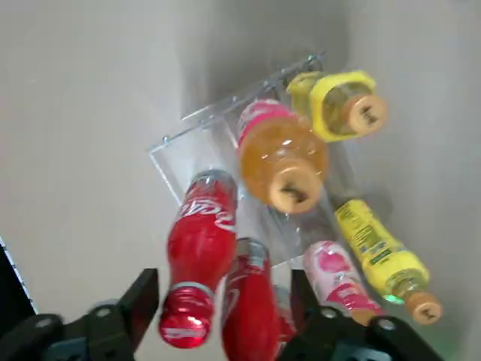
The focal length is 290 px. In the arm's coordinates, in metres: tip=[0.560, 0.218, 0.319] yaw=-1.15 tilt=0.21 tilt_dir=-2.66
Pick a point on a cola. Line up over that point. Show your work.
Cola: at (201, 256)
Spot straight below the gripper: (230, 225)
Offset right in the picture ≈ -0.017 m
Offset up in the picture ≈ -0.004 m
Picture right, in the arm's axes = (cos(yaw), sin(yaw)) = (cos(-1.15), sin(-1.15)) = (0.408, -0.913)
Picture up, in the arm's axes = (-sin(yaw), cos(yaw)) = (0.913, 0.408)
Move = offset right × picture right + offset up × picture up = -0.017 × (0.408, -0.913) + (-0.004) × (0.913, 0.408) = (-0.011, 0.014) m
New position = tip + move = (0.560, 0.218) + (-0.011, 0.014) = (0.549, 0.232) m
Distance to move = √((-0.011)² + 0.014²) = 0.018 m
Lined up already (within 0.02 m)? 0.018 < 0.02, so yes
